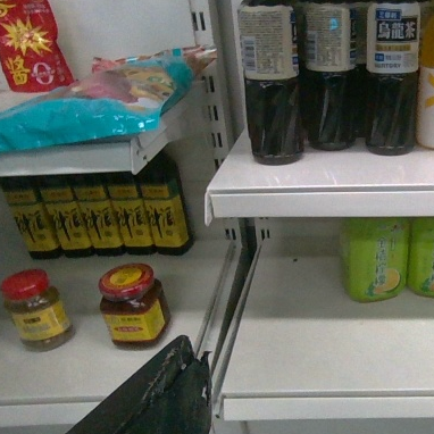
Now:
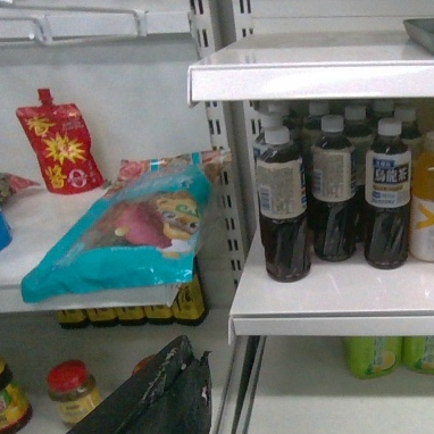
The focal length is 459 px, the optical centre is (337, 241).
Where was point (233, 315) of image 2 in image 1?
[211, 191]
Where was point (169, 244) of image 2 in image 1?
[135, 101]
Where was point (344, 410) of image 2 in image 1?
[342, 332]
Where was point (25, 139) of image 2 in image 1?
out of view
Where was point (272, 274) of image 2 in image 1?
[258, 156]
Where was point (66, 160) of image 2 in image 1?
[29, 51]
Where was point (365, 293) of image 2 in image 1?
[366, 173]
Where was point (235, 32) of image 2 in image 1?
out of view
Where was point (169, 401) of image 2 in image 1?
on the gripper
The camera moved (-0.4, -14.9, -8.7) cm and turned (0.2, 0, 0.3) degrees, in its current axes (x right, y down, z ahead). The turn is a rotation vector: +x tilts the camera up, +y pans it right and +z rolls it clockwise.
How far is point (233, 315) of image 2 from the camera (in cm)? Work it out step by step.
In image 1: (211, 191)
Lens distortion: small
Corrected for the turn = (211, 191) rotated by (-0.2, 0, -0.3) degrees = (211, 193)
Parallax in y = 193 - 315 = -122 px
Pixels from centre = 193 - 241 = -48 px
Depth = (focal length × move down - pixels from centre × move ahead) / parallax = (459 × (-14.9) - (-48) × (-8.7)) / (-122) = (-6839.1 - 417.6) / (-122) = -7256.7 / (-122) = 59.5 cm
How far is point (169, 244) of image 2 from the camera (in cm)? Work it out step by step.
In image 1: (135, 101)
Lens distortion: small
Corrected for the turn = (135, 101) rotated by (-0.2, 0, -0.3) degrees = (134, 104)
Parallax in y = 104 - 244 = -140 px
Pixels from centre = 104 - 241 = -137 px
Depth = (focal length × move down - pixels from centre × move ahead) / parallax = (459 × (-14.9) - (-137) × (-8.7)) / (-140) = (-6839.1 - 1191.9) / (-140) = -8031 / (-140) = 57.4 cm
